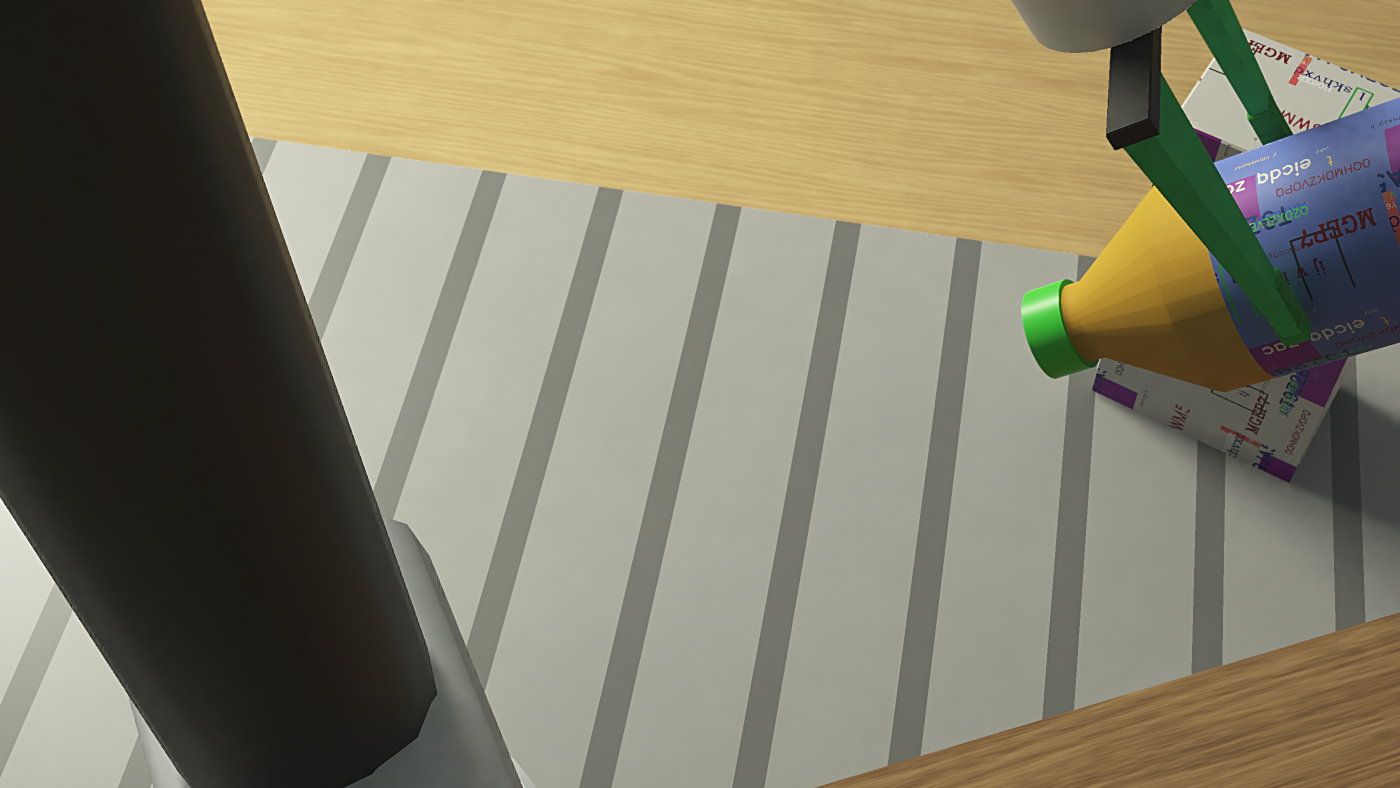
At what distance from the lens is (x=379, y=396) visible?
816 millimetres

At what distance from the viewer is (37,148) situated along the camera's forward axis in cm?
31.1

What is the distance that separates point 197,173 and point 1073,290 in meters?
0.34

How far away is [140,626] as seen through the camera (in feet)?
1.41

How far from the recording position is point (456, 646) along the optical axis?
1.883ft

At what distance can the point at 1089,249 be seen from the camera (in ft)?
5.58

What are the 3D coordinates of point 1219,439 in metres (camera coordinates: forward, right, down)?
(0.801, 0.218, 0.019)

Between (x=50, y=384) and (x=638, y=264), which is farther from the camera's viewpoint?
(x=638, y=264)

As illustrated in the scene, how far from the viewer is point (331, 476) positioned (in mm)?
433

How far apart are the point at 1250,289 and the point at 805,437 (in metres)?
0.30

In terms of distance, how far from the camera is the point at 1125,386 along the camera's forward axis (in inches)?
31.88

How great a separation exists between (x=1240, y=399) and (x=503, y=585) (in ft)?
1.01

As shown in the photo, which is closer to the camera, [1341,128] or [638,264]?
[1341,128]

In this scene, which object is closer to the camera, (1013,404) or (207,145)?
(207,145)

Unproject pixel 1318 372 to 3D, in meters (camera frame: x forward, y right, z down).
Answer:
(0.742, 0.240, -0.008)

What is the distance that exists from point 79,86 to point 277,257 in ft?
0.27

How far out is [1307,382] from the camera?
2.458 ft
